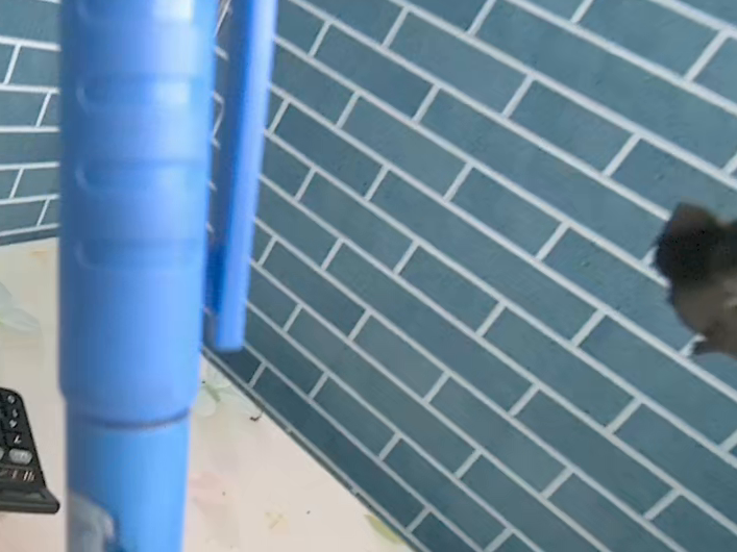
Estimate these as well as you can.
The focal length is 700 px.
Q1. Which sits in front relative to the camera, the surface at x=327, y=453 or the surface at x=715, y=397?
A1. The surface at x=715, y=397 sits closer.

